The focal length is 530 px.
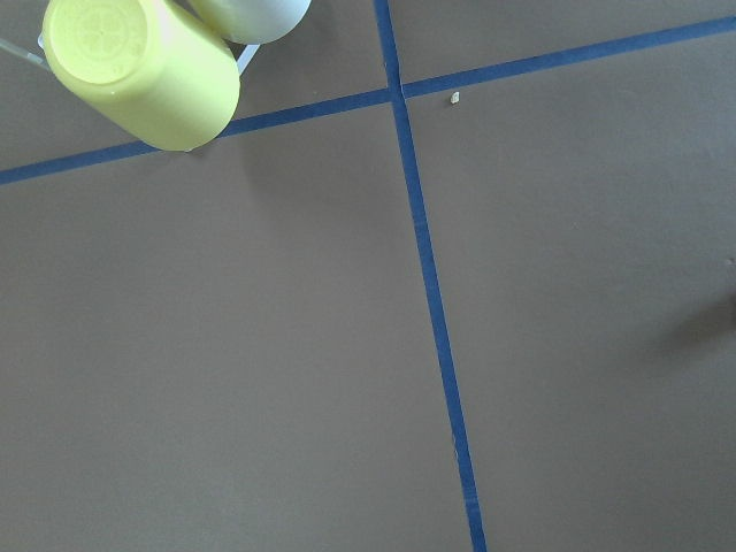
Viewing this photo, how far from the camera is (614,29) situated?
0.361 m

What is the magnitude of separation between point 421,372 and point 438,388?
0.056 feet

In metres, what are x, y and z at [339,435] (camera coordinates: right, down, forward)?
(-0.021, 0.115, 0.395)

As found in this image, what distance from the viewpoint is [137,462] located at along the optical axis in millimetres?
406

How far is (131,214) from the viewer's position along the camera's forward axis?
1.283 feet

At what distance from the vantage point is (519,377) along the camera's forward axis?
383 millimetres

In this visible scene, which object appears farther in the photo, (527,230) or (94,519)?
(94,519)

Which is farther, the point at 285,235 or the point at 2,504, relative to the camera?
the point at 2,504

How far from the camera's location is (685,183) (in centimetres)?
36.5

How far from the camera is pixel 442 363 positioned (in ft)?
1.266

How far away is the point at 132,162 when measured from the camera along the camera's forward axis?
388mm

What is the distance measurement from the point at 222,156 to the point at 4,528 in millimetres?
338

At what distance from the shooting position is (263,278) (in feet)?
1.276

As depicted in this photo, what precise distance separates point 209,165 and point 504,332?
24.3 cm

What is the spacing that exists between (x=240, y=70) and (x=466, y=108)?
15.9cm

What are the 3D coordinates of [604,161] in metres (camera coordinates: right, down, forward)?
(0.162, -0.081, 0.368)

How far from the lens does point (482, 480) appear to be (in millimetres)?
390

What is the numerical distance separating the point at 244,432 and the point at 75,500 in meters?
0.145

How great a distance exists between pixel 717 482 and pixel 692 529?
39 millimetres

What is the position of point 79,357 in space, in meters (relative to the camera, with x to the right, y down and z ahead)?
(-0.217, 0.059, 0.402)
